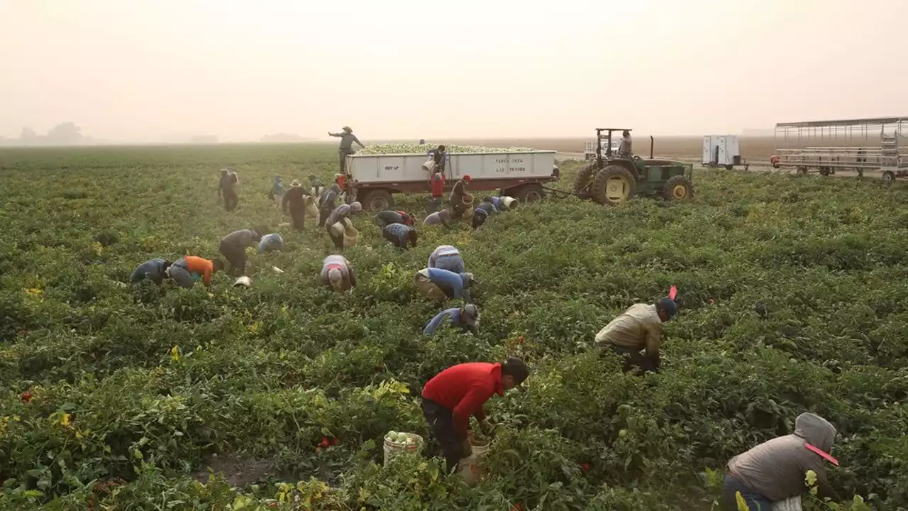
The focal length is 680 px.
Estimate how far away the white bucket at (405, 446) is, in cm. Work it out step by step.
Edge pixels: (383, 455), (423, 439)
Real size ≈ 32.1 cm
Size in the image = √((423 − 383)² + (455 − 439)²) = 43 px
Distance = focal length × real size ÷ size in the image = 680 × 32.1 ÷ 43 = 507.6 cm
